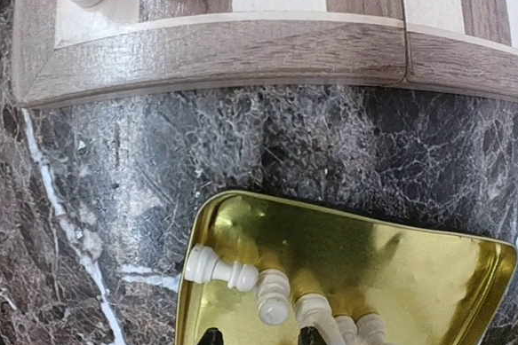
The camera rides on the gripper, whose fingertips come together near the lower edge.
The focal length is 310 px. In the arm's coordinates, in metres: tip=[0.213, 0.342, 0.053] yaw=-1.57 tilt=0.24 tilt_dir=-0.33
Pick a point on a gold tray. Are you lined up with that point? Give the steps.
Gold tray: at (434, 284)
Spot straight below the gripper: (258, 322)
Offset right in the picture ≈ 0.095 m
Offset up in the picture ≈ -0.010 m (measured in the arm's xy plane; from this camera angle, the point appears above the landing spot)
Picture right, in the arm's axes = (cos(yaw), sin(yaw)) = (cos(-1.57), sin(-1.57)) = (0.001, -1.000)
Picture up, in the arm's axes = (-sin(yaw), cos(yaw)) = (1.000, 0.001)
Move = offset right × picture right + offset up × picture up = 0.095 × (0.001, -1.000) + (-0.010) × (1.000, 0.001) = (-0.010, -0.095) m
Target = tip + move = (0.213, 0.342) + (-0.010, -0.095) = (0.203, 0.247) m
Distance to move = √((-0.010)² + (-0.095)²) = 0.096 m
Lined up (within 0.02 m)? 0.096 ≥ 0.02, so no
